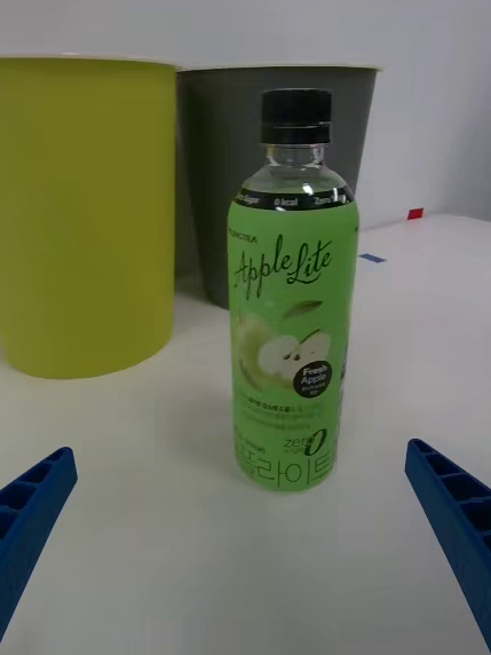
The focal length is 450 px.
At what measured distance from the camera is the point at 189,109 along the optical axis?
0.402 metres

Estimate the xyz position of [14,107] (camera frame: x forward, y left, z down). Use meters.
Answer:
(0.263, 0.137, -0.130)

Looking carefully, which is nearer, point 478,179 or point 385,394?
point 385,394

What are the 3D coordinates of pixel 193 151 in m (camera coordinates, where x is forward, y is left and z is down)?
(0.426, 0.049, -0.167)

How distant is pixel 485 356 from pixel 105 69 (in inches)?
14.46

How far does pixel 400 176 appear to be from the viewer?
75.3cm

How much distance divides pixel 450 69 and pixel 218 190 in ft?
1.757

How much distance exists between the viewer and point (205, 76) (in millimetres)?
369

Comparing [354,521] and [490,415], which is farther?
[490,415]

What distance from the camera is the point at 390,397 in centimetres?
34.0

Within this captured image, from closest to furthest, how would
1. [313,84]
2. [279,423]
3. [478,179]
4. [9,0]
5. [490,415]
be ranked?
1. [279,423]
2. [490,415]
3. [313,84]
4. [9,0]
5. [478,179]

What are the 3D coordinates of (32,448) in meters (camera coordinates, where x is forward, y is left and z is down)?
(0.296, 0.141, 0.080)

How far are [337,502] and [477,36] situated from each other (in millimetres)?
794

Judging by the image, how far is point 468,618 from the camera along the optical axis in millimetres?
194

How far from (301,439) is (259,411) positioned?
0.092 feet

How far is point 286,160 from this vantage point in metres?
0.192

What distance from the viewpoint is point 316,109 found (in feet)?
0.596

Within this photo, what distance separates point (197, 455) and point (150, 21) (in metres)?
0.437

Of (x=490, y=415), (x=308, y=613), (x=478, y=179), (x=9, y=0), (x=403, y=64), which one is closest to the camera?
(x=308, y=613)

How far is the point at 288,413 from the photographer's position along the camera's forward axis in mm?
234

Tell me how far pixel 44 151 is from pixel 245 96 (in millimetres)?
168

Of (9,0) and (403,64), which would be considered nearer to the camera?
(9,0)

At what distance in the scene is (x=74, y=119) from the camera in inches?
10.97
